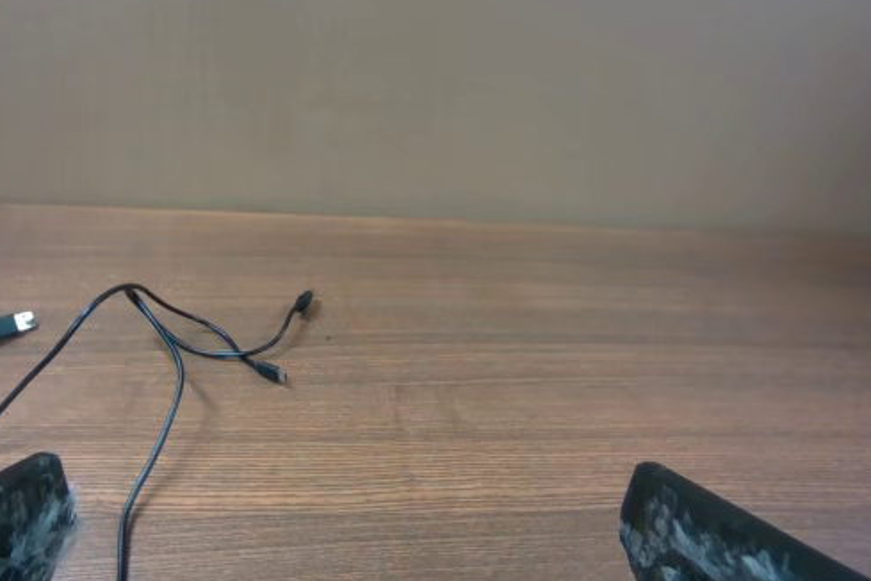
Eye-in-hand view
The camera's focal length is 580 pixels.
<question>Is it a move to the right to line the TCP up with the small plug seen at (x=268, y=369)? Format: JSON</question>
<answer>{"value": false}</answer>
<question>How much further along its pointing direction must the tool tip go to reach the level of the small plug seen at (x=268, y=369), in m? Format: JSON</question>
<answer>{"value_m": 0.253}</answer>
